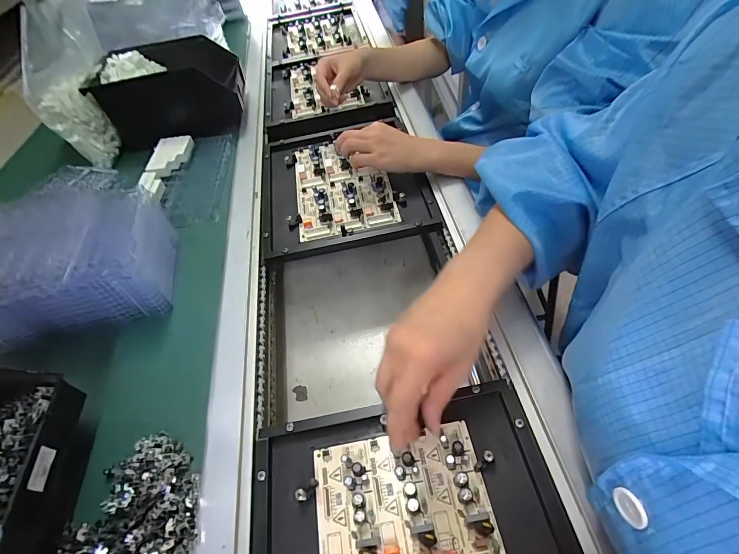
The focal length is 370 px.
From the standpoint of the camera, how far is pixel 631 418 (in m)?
0.211

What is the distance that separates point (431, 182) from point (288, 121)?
0.306 m

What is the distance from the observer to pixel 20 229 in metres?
0.357

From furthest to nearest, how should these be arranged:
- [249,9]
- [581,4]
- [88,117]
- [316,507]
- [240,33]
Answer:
[249,9] > [240,33] > [88,117] > [581,4] > [316,507]

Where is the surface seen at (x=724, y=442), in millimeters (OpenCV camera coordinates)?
(160, 74, 169)

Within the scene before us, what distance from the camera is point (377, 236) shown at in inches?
18.70

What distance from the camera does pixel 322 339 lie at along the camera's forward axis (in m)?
0.520

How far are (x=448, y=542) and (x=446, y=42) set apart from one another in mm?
711

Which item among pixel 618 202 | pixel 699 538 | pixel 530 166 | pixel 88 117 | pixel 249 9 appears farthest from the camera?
pixel 249 9

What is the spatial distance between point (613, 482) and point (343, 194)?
43.4cm

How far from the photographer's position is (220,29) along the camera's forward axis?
75.9 centimetres

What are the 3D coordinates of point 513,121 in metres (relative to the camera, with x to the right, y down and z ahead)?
(0.236, -0.256, 0.613)

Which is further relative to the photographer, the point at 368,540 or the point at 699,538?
the point at 368,540

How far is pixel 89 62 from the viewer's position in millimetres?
605

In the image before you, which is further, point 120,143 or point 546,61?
point 120,143

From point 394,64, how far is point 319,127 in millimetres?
170

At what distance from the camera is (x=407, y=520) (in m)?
0.293

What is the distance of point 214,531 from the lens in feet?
0.979

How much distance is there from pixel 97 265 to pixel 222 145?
0.332 m

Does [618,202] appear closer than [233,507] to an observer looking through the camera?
Yes

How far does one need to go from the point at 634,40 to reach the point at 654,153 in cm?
23.8

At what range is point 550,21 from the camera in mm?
456

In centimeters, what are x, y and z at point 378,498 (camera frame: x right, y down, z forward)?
(0.7, 18.1, 30.5)
